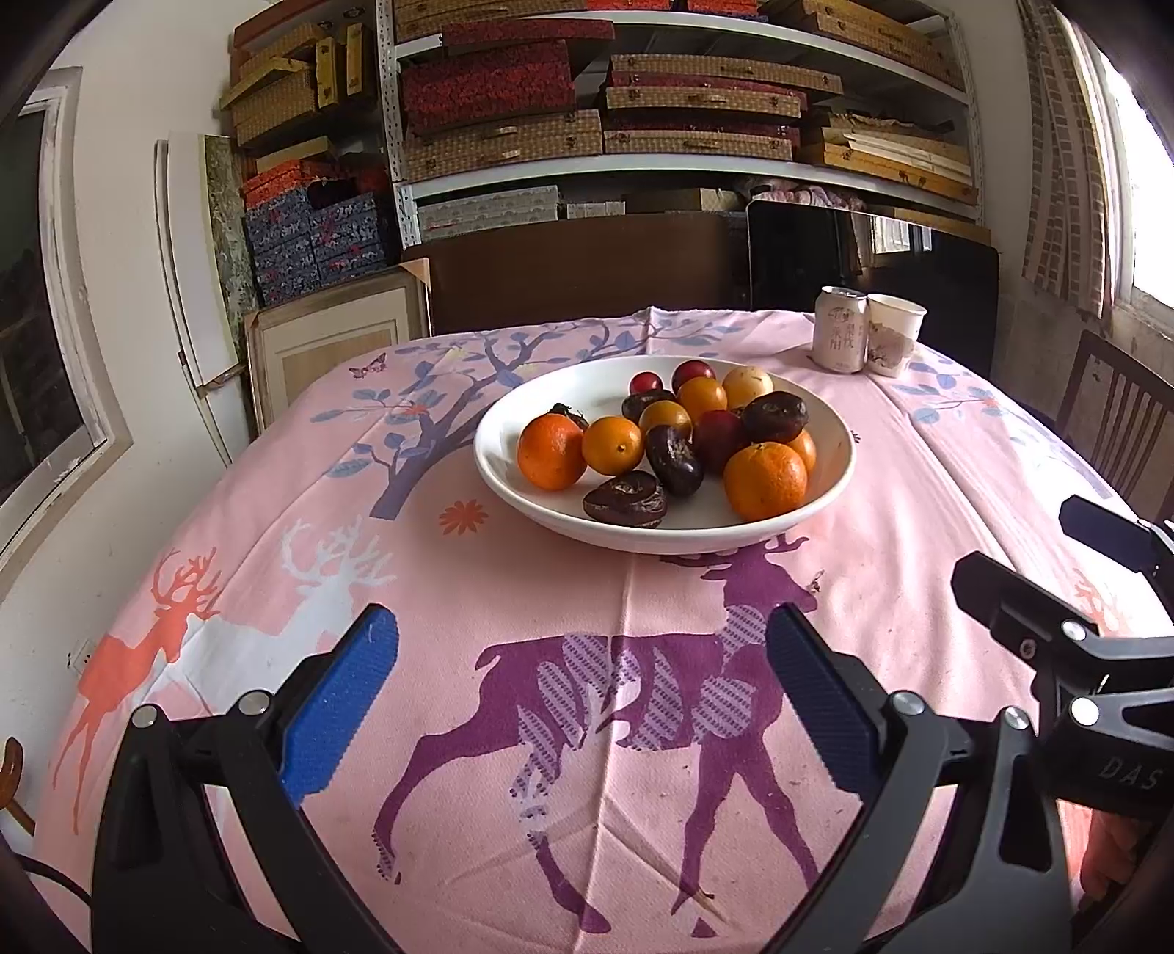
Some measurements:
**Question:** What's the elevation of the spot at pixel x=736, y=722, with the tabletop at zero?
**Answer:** 0 millimeters

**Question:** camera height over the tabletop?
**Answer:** 175 millimeters

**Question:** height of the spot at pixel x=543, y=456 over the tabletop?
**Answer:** 36 millimeters

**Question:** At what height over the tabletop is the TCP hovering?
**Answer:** 70 millimeters

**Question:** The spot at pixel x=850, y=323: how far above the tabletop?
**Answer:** 57 millimeters

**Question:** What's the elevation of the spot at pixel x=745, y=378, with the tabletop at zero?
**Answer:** 36 millimeters

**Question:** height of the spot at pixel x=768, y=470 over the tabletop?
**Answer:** 45 millimeters

